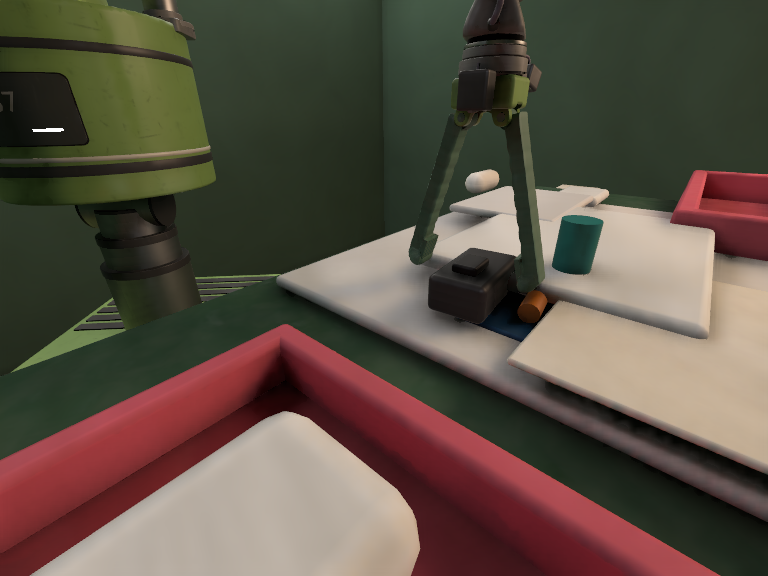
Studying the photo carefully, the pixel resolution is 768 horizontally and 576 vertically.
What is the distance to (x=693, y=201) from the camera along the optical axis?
709 mm

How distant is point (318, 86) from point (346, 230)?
3.303 feet

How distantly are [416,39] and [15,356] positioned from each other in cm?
281.3

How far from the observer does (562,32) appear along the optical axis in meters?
1.824

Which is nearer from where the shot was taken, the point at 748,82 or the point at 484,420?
the point at 484,420

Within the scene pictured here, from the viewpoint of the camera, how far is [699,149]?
5.368 ft

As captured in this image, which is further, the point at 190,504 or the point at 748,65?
the point at 748,65

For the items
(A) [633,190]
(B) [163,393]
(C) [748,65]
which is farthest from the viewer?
(A) [633,190]

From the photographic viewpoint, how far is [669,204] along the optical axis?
3.518 ft

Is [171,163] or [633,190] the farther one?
[633,190]

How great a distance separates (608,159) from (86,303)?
8.979 feet

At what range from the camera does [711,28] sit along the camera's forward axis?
4.879ft

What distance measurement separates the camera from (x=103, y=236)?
67.9cm

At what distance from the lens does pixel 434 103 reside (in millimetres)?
2422

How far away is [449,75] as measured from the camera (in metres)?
2.288

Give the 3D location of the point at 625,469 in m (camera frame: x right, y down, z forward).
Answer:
(0.190, 0.143, 0.274)

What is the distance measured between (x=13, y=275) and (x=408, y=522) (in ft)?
6.566

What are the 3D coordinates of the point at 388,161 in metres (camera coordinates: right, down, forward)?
(0.037, -1.039, 2.853)

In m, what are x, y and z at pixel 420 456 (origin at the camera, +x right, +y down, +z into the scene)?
(0.026, 0.118, 0.244)

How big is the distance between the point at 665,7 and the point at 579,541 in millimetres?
2270

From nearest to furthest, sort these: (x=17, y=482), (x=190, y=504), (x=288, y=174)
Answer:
(x=190, y=504) → (x=17, y=482) → (x=288, y=174)

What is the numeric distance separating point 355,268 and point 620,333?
1.249 feet

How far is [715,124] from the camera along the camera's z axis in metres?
1.575
